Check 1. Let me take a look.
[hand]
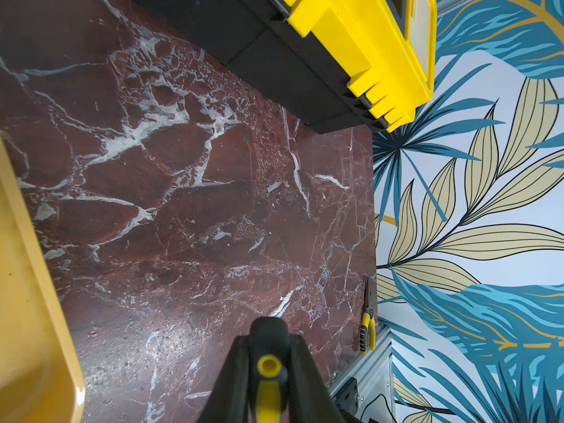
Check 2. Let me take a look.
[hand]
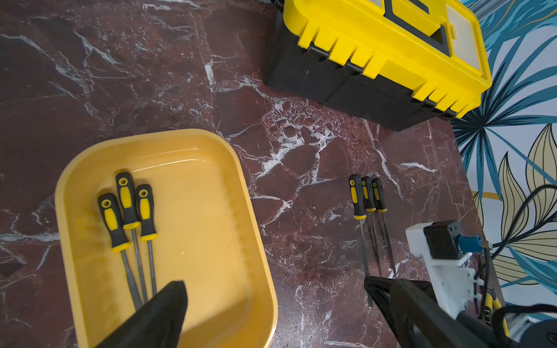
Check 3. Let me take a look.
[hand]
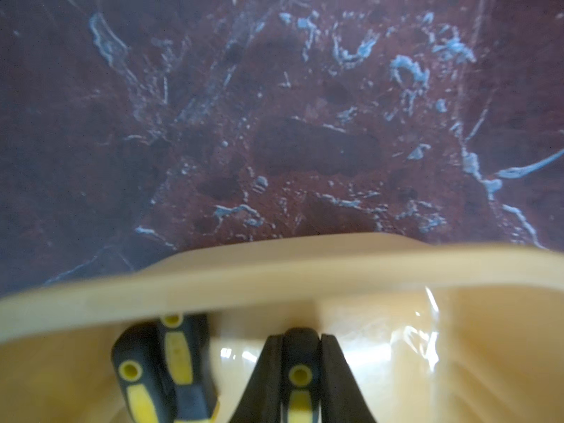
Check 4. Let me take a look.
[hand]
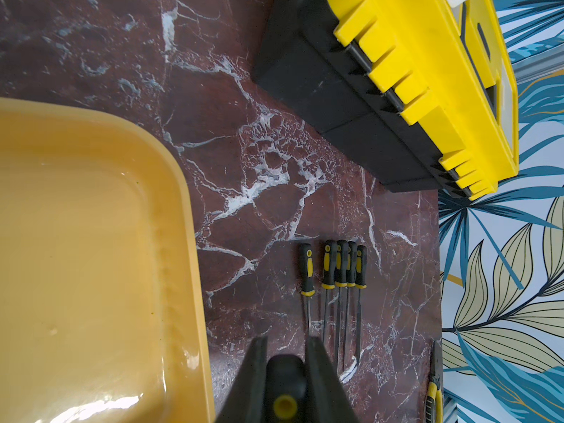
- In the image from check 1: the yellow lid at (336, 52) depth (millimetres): 233
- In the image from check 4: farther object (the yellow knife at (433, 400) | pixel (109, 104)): yellow knife at (433, 400)
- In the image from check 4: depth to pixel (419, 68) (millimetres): 195
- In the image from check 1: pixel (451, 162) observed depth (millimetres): 558
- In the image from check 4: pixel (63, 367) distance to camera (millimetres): 168
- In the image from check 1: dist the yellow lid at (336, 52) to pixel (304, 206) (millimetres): 229
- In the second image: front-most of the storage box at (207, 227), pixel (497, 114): storage box at (207, 227)
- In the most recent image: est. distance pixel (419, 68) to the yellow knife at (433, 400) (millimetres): 610
